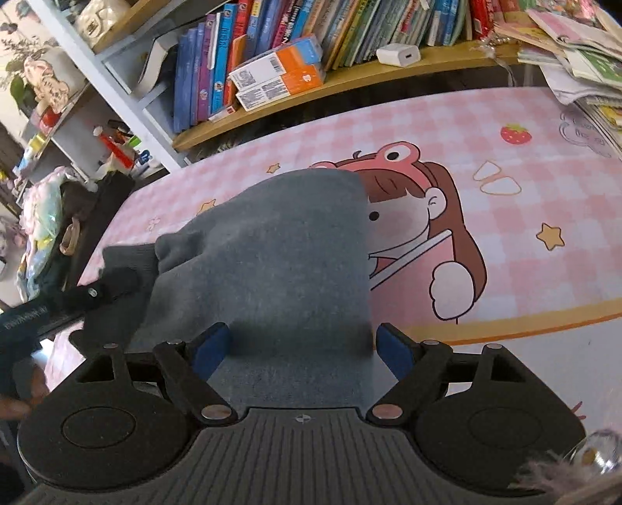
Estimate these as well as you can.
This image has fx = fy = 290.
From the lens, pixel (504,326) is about 15.0 centimetres away.
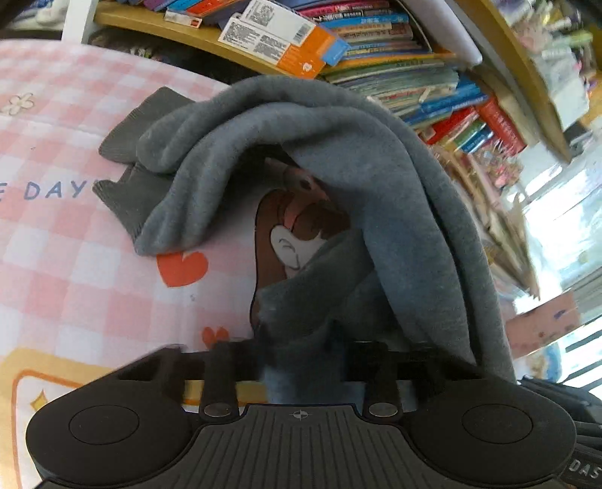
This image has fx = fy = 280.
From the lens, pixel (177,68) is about 26.1 centimetres away.
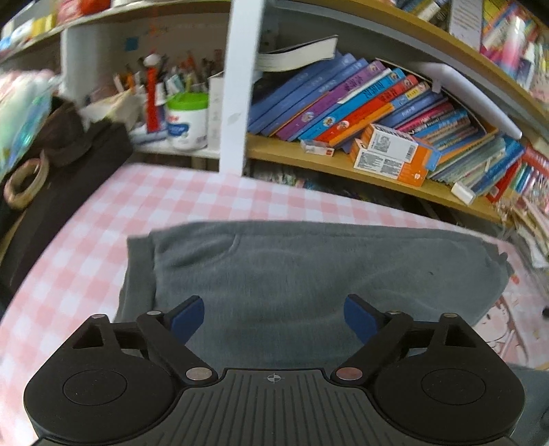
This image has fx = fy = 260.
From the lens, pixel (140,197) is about 33.3 centimetres away.
